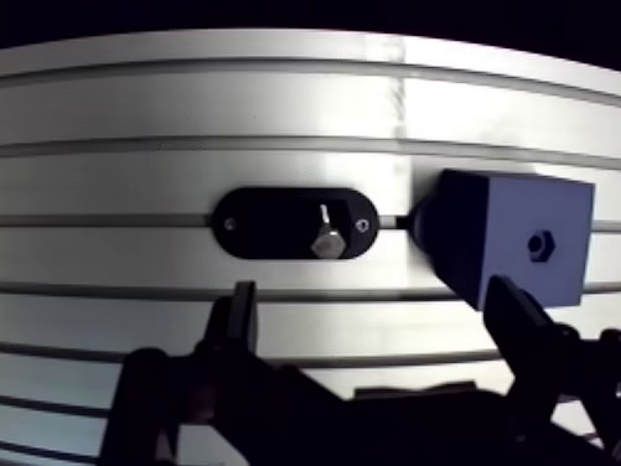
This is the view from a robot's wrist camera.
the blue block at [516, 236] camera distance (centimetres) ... 23.9
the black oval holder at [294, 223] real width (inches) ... 1.7
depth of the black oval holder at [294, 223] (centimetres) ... 29.0
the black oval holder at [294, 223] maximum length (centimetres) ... 10.7
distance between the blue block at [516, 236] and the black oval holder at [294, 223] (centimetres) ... 13.1
